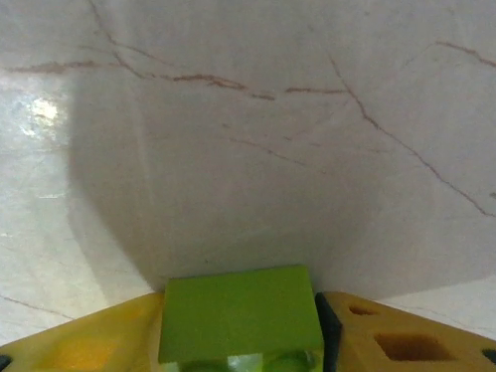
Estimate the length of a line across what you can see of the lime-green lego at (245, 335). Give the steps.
Physical size ≈ 3.2 cm
Opposite edges: (161, 335), (321, 335)
Apparent size = 321 - 161 = 160 px
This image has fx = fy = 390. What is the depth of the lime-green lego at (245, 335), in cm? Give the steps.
Distance = focal length · physical size / apparent size = 390 · 3.2 / 160 = 7.8 cm
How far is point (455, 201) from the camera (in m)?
0.08
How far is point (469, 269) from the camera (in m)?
0.09
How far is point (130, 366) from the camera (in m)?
0.06
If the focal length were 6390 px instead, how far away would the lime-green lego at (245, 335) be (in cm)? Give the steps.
Distance = focal length · physical size / apparent size = 6390 · 3.2 / 160 = 127.8 cm
